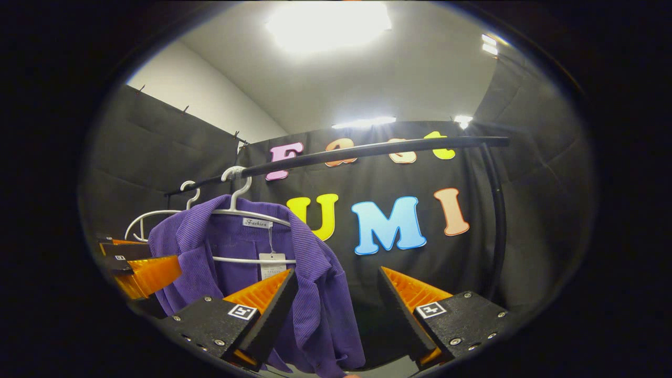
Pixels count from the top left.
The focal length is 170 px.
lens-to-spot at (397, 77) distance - 175.7 cm
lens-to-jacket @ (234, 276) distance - 23.1 cm
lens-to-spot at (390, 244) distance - 74.3 cm
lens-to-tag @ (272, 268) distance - 26.7 cm
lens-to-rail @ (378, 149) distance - 22.0 cm
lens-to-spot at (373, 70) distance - 167.0 cm
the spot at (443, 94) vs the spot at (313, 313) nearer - The spot at (313, 313)
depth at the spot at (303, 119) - 271.5 cm
